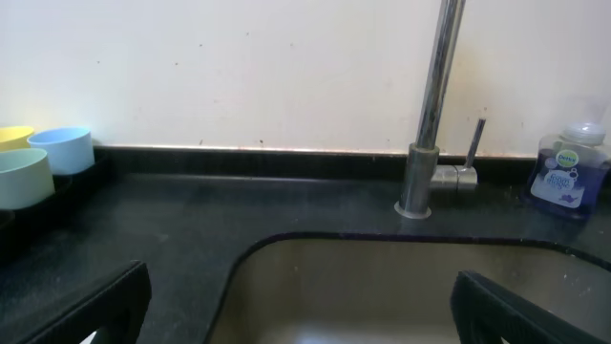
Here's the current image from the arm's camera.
Find the left/right offset of the white cup seen at column 26, row 178 relative to the tips of the gripper.
1. left by 32.7 cm 2. right by 32.7 cm
-> 1. left by 32.7 cm
how far to the faucet from the fingertips
1. 32.9 cm 2. 18.6 cm
-> 1. 32.9 cm
Along the approach axis only, how far from the fingertips to the white cup seen at column 26, row 178?
1. 23.6 cm 2. 14.5 cm
-> 1. 23.6 cm
